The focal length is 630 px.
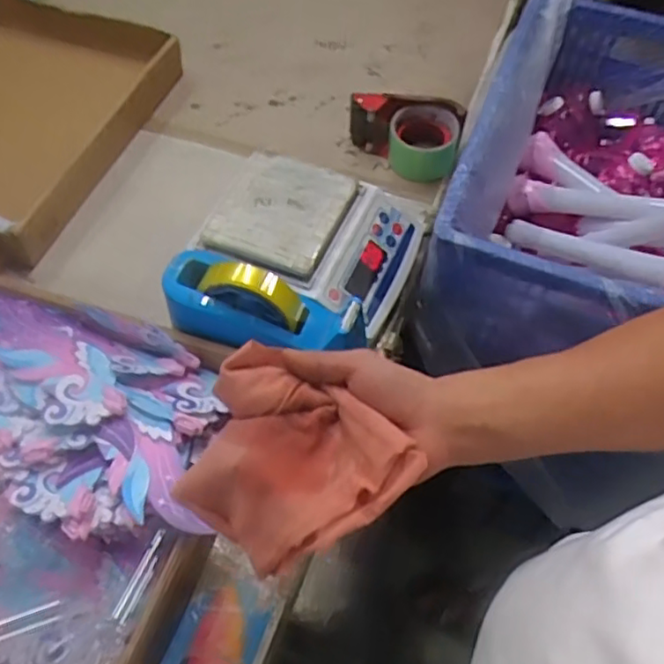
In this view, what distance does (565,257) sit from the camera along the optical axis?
746 mm

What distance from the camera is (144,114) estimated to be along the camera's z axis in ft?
2.825

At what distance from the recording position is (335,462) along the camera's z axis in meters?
0.402

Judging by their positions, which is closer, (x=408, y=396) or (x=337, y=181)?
(x=408, y=396)

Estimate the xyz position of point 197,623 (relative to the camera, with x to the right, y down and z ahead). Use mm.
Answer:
(-111, 241, 527)

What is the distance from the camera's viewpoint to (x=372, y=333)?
2.160 feet

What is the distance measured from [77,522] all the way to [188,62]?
769mm

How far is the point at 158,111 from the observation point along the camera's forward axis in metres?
0.865

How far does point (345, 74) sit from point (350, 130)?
0.131 metres

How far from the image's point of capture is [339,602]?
735 millimetres

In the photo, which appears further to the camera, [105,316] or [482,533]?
[482,533]

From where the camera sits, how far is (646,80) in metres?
0.924

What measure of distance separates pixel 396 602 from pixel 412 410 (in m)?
0.920

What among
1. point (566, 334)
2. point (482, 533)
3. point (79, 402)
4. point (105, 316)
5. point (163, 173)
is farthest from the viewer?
point (482, 533)

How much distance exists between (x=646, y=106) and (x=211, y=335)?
2.520 feet

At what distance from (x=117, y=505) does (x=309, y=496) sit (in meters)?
0.221

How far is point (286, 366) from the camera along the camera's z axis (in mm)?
419

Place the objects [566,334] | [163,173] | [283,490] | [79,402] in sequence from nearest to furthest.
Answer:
[283,490]
[79,402]
[566,334]
[163,173]

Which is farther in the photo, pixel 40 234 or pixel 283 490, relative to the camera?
pixel 40 234

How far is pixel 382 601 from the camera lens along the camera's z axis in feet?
3.891

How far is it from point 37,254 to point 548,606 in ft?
2.088

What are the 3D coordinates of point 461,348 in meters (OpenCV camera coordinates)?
(0.148, 0.019, 0.722)

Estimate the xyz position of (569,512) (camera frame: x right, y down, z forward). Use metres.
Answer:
(0.307, 0.233, 0.817)
